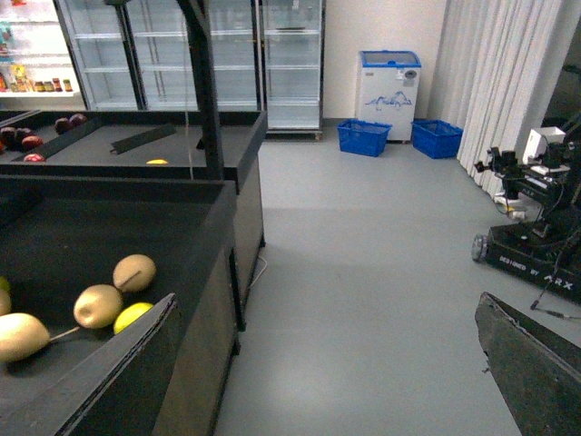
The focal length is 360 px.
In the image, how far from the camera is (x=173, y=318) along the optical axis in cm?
10.1

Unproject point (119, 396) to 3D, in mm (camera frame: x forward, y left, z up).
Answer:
(75, 36, -36)

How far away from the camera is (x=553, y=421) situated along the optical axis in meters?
0.075

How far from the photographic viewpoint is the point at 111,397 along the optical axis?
73mm

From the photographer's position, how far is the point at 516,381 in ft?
0.276

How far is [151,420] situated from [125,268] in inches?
28.05

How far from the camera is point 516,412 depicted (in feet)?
0.279

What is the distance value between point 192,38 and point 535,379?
105.4cm

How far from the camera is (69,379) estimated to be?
0.065 m

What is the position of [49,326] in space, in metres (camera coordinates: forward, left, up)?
(0.648, 0.437, -0.189)

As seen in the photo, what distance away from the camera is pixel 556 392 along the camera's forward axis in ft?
0.242

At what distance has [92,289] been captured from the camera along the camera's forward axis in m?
0.679

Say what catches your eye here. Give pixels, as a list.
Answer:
- small yellow fruit (156, 161)
